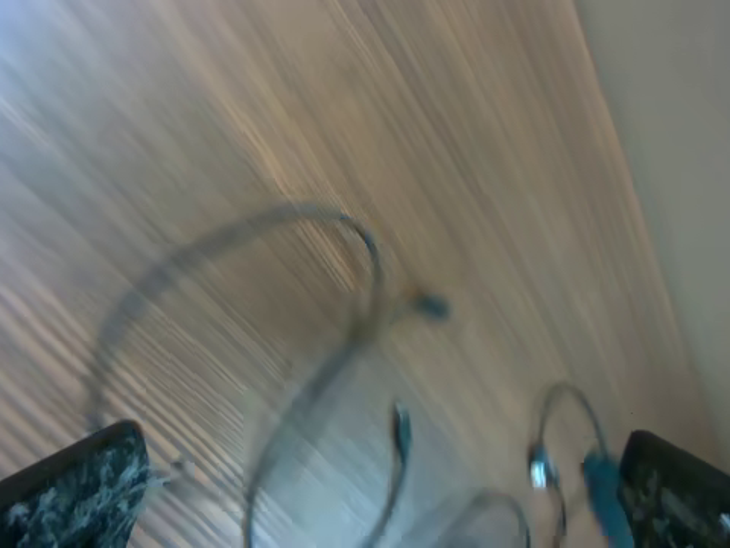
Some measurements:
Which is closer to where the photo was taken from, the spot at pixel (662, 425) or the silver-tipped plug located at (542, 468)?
the silver-tipped plug located at (542, 468)

